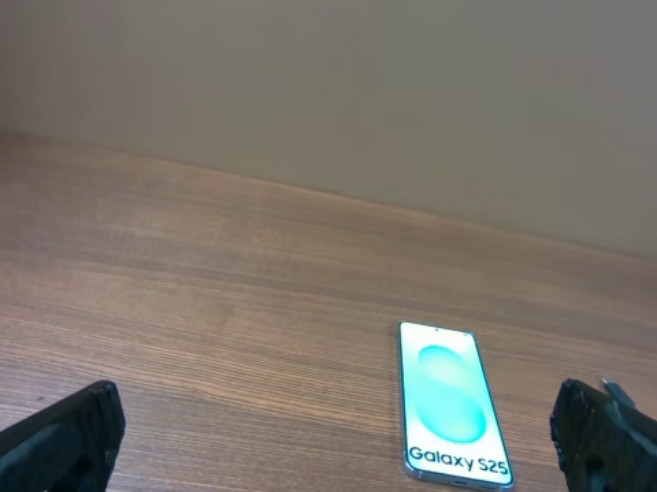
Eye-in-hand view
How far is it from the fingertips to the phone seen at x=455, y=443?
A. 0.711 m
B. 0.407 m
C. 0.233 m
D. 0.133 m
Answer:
C
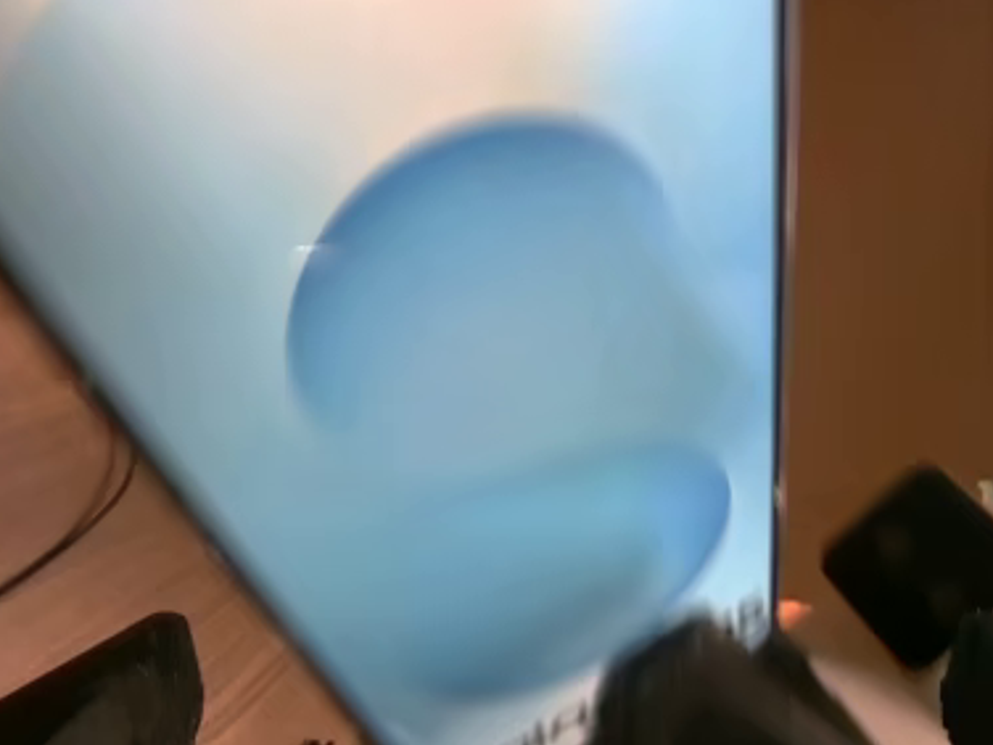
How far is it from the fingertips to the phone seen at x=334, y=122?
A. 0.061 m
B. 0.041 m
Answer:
A
